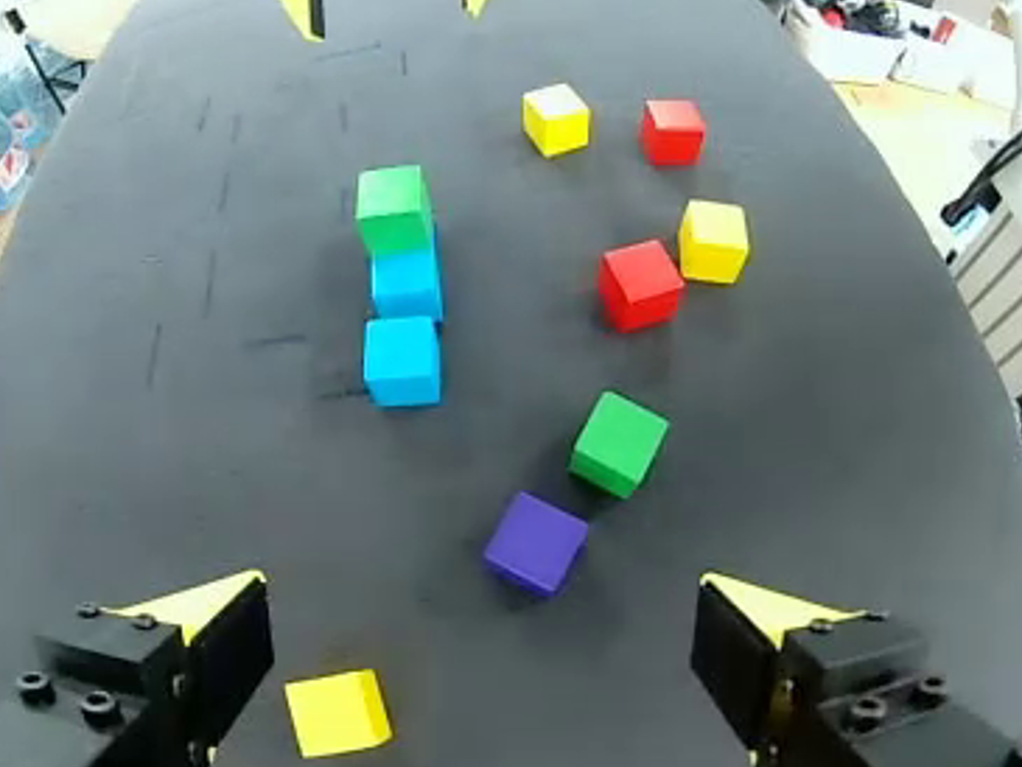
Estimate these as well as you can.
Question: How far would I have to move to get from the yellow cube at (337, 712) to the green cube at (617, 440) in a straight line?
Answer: around 15.2 centimetres

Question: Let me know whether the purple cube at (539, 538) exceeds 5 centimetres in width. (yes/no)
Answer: no

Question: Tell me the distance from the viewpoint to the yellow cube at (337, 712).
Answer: around 18.7 centimetres

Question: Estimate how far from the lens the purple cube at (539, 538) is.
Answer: around 21.4 centimetres

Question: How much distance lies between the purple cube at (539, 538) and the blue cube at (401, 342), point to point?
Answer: around 10.3 centimetres

